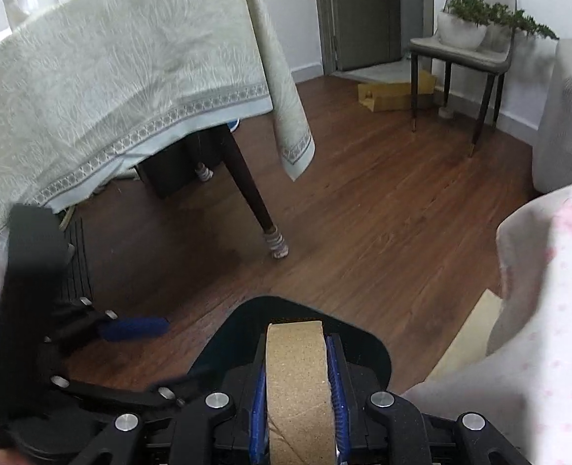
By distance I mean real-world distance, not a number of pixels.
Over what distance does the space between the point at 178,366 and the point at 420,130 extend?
1.35 meters

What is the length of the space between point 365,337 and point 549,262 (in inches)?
10.55

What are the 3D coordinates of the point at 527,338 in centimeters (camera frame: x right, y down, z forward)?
(9.8, 4.0, 8.8)

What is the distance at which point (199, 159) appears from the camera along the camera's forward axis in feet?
3.66

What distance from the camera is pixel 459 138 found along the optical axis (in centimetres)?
120.0

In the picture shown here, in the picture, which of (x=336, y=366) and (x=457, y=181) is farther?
(x=457, y=181)

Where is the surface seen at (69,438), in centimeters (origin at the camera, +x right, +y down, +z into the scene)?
(-9.4, 8.3, 8.0)

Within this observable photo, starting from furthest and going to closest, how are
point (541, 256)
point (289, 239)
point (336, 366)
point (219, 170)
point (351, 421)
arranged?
point (219, 170) > point (289, 239) > point (541, 256) > point (336, 366) > point (351, 421)

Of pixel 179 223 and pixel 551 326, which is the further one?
pixel 179 223

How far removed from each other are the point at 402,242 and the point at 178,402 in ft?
2.52

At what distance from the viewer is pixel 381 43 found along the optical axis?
85.18 inches

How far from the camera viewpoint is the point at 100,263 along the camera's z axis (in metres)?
0.93

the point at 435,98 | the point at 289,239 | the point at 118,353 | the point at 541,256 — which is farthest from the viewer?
the point at 435,98

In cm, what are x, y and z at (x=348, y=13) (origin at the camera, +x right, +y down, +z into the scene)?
(44.1, -168.1, 181.7)

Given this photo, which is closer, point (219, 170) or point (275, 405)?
point (275, 405)

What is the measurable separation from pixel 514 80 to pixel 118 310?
192.8cm

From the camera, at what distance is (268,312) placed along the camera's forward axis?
0.42 m

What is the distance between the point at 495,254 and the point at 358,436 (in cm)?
87.9

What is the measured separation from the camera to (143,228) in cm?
102.6

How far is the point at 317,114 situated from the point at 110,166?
4.262 feet

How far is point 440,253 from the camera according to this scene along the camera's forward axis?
755mm

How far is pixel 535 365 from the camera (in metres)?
0.08

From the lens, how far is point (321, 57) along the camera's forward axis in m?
2.01
